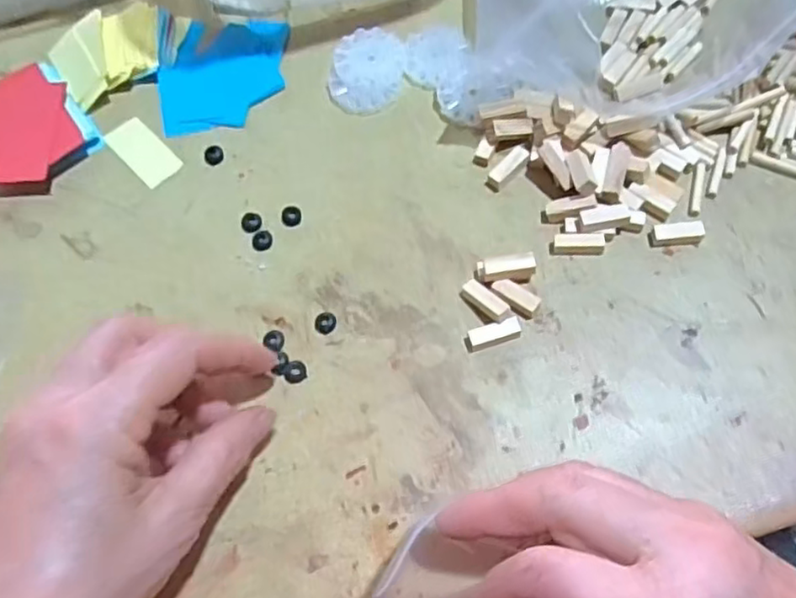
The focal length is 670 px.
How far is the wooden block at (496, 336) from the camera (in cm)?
31.2
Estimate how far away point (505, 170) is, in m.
0.345
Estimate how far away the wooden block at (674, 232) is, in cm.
33.3
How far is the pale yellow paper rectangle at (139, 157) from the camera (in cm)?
35.4
